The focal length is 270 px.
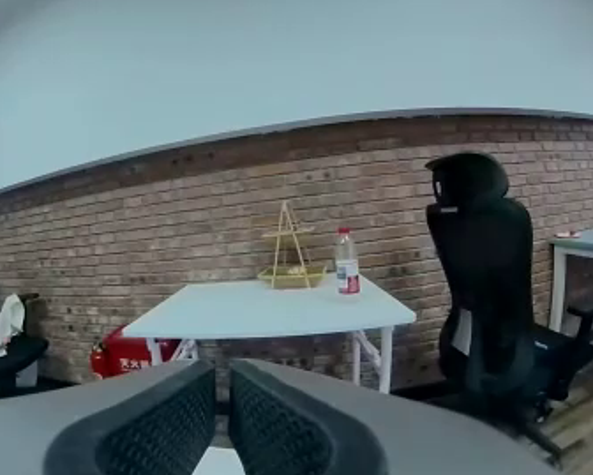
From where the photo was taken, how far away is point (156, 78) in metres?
1.023

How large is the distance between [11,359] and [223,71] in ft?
5.953

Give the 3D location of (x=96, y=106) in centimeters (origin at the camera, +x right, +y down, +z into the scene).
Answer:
(-96.5, -67.5, 100.6)

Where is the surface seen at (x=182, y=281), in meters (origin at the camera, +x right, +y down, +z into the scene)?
(-0.549, 0.224, 1.224)

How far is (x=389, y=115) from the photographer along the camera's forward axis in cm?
116.3

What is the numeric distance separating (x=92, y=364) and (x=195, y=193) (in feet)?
3.533

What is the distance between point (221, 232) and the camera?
1.225m

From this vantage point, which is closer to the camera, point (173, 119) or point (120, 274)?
point (173, 119)

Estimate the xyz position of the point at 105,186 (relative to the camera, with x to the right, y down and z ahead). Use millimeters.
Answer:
(-1006, -280, 1170)

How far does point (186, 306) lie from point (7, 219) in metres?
1.578

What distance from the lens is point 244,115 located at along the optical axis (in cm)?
107.2

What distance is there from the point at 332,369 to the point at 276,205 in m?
0.848

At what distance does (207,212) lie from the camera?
1215mm

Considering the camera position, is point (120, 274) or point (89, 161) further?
point (120, 274)

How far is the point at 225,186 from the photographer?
121.5 centimetres

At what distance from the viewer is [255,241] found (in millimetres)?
1236

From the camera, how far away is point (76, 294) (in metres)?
1.187

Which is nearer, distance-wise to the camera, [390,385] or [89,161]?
[89,161]

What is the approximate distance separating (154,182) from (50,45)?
117.5cm

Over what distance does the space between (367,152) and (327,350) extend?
946 mm

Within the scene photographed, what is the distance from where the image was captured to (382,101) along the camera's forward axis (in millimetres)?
1110
